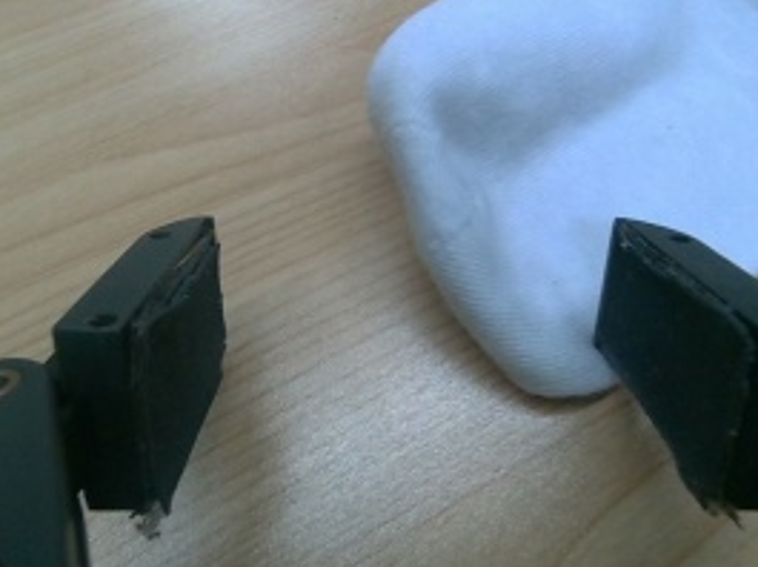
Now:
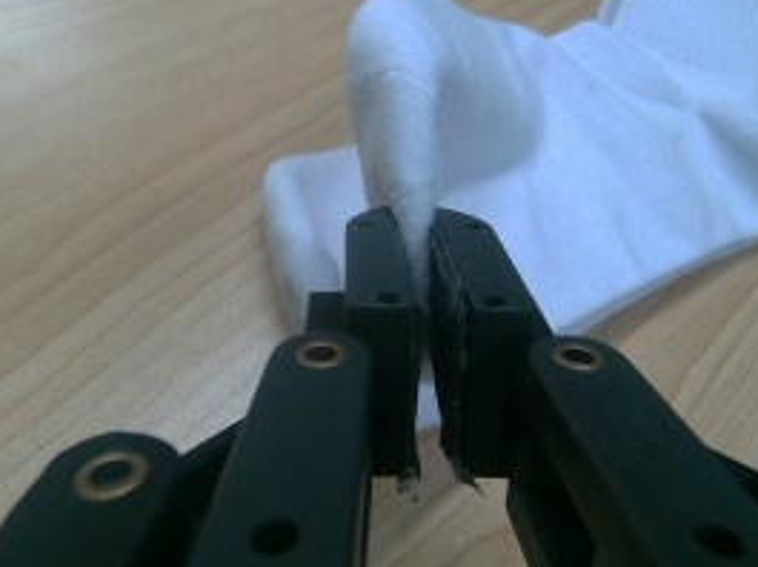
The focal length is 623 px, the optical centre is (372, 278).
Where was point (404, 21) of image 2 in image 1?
moved
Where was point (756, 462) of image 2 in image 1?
out of view
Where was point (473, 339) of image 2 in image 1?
on the gripper
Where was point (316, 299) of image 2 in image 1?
on the gripper
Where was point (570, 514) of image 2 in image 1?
on the gripper
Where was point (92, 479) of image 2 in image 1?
on the gripper
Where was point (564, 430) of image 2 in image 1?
on the gripper
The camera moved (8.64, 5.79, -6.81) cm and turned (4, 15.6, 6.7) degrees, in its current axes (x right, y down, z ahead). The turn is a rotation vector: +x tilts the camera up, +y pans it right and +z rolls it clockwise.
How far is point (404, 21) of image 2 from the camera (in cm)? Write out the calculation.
Match in image 1: it moved, so can't triangulate
Estimated depth ≈ 10.8 cm
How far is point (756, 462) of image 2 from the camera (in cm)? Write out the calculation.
Match in image 1: out of view, so can't triangulate
Estimated depth ≈ 15.7 cm
